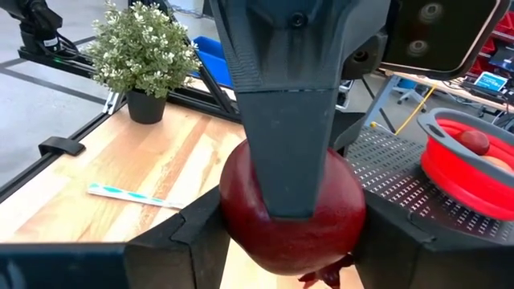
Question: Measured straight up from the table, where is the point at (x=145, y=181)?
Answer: Approx. 0 millimetres

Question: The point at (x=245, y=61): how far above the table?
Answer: Approx. 316 millimetres

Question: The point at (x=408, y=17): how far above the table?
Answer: Approx. 333 millimetres

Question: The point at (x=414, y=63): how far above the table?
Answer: Approx. 314 millimetres

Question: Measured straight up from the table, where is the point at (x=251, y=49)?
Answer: Approx. 319 millimetres

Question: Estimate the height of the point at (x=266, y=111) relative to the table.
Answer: Approx. 306 millimetres

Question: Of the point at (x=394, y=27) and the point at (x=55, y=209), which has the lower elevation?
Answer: The point at (x=55, y=209)

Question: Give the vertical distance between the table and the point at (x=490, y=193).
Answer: Approx. 189 millimetres

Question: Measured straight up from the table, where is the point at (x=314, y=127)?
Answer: Approx. 306 millimetres

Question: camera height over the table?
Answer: Approx. 336 millimetres

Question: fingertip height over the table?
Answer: Approx. 262 millimetres

